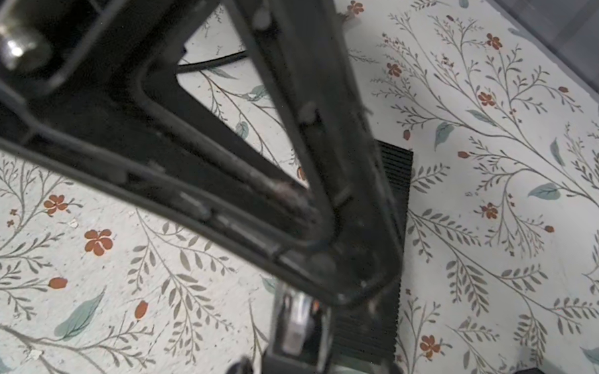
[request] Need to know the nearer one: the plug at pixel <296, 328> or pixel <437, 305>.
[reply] the plug at pixel <296, 328>
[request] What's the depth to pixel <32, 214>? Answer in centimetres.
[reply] 28.6 cm
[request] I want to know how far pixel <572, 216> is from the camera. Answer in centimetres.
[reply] 36.8 cm
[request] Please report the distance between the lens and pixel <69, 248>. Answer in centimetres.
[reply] 28.3 cm
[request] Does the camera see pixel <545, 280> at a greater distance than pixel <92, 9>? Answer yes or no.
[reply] yes
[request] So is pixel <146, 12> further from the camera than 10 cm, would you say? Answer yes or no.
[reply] no
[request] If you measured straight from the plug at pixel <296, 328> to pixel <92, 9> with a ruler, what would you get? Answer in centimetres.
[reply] 6.6 cm
